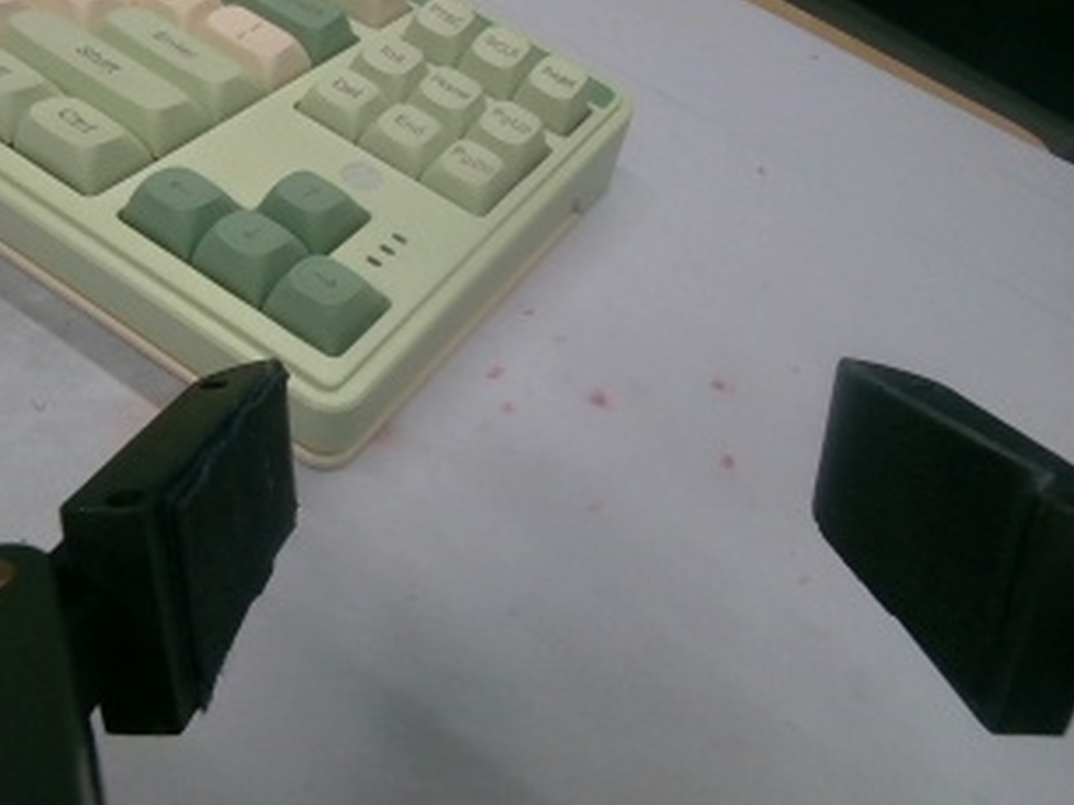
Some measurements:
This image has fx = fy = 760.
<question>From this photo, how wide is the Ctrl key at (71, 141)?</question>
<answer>The Ctrl key at (71, 141) has a width of 0.015 m.</answer>
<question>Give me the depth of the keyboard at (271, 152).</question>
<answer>The distance from the camera to the keyboard at (271, 152) comes out to 0.182 m.</answer>
